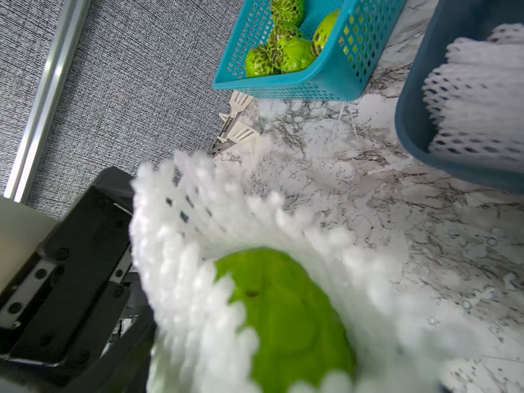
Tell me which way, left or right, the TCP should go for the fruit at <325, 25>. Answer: right
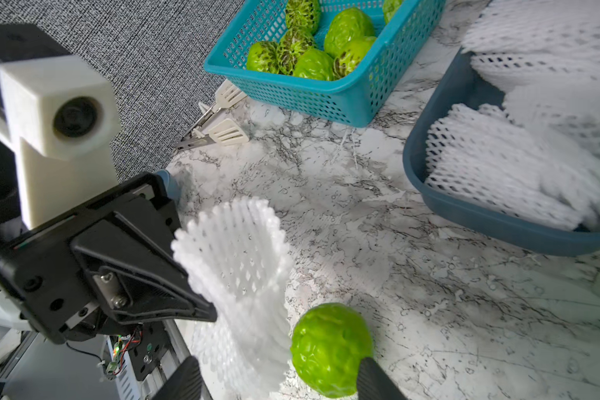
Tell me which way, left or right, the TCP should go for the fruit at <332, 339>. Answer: right
